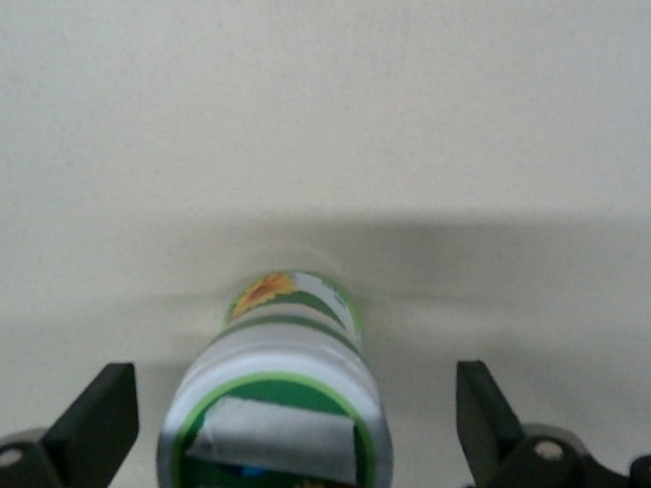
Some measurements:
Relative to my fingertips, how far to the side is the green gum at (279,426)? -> Left by 0.2 cm
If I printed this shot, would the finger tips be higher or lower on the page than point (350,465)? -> Higher
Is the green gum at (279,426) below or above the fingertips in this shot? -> Below
